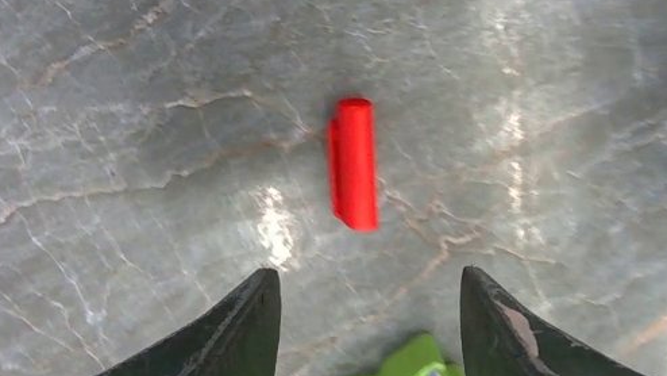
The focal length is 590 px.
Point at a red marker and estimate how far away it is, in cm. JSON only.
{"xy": [349, 129], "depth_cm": 17.4}
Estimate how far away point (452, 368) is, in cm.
22.4
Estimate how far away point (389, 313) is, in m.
0.218
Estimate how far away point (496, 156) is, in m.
0.199
